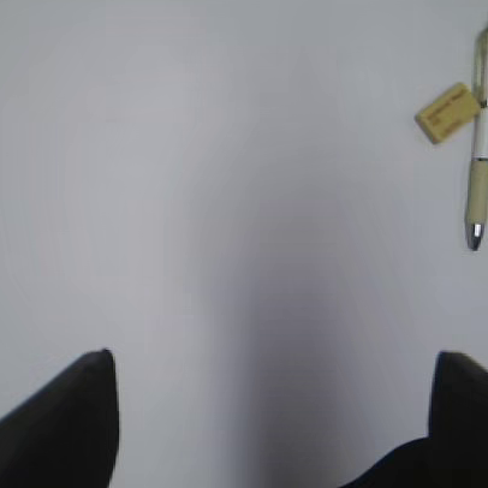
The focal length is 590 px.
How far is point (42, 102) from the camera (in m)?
0.339
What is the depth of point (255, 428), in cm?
35.0
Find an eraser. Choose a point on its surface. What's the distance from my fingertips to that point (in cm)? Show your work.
Where the fingertips would meet: pixel (270, 392), depth ≈ 12.0 cm
Eraser: pixel (456, 107), depth ≈ 34.0 cm
Forward = object depth - fingertip depth = 34.0 - 12.0 = 22.0 cm
Right of the fingertips ≈ 11.0 cm
Down from the fingertips ≈ -10.6 cm
Straight-line distance = √(forward² + right² + down²) = √(22.0² + 11.0² + (-10.6)²) = 26.8 cm
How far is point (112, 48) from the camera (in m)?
0.340
